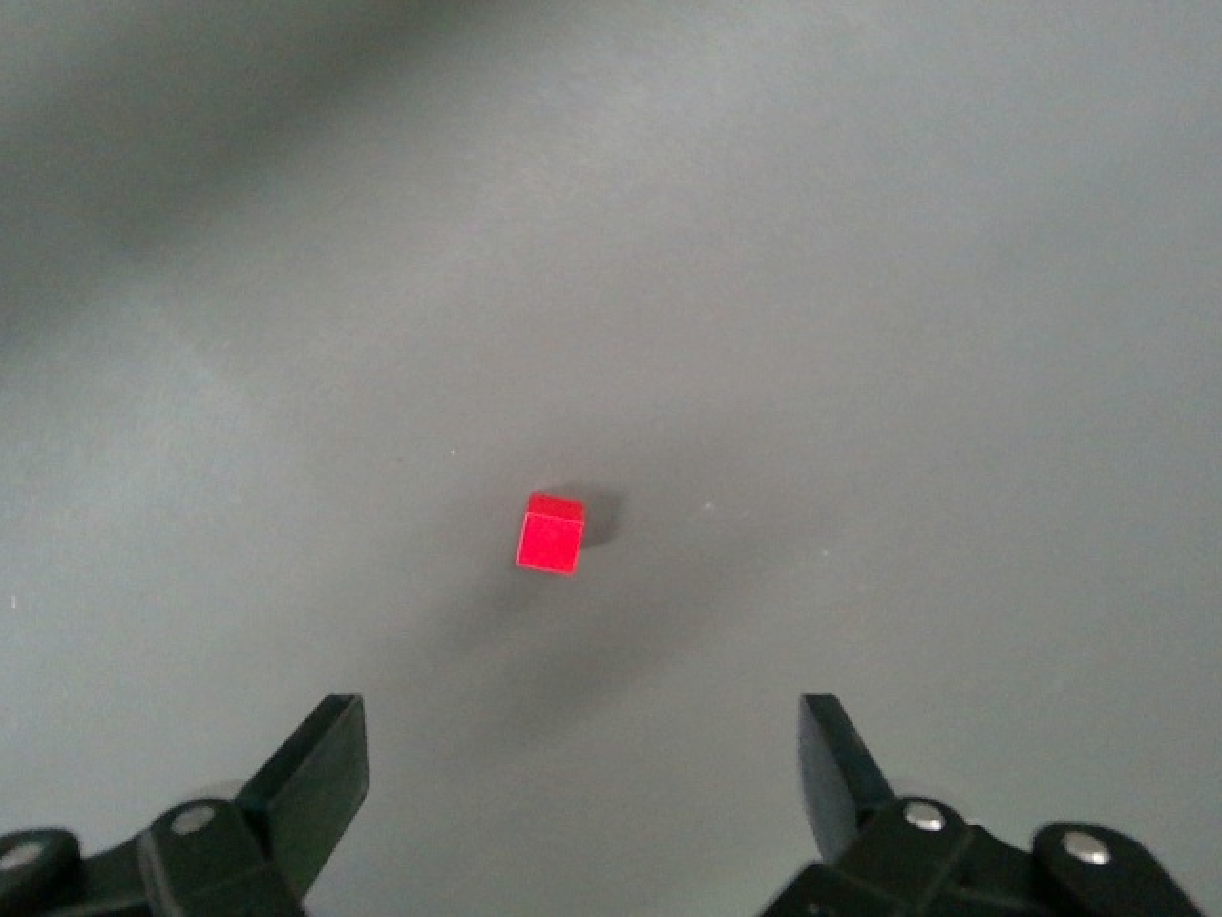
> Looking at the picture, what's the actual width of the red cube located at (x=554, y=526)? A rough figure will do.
Approximately 4 centimeters
